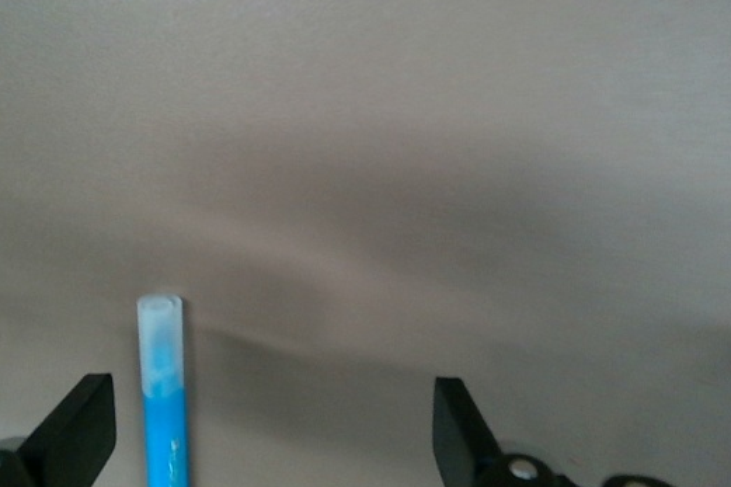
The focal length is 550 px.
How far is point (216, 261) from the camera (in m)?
0.195
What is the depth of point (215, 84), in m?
0.179
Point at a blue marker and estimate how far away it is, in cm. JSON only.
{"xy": [159, 310], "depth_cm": 19.7}
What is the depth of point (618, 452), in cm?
21.0
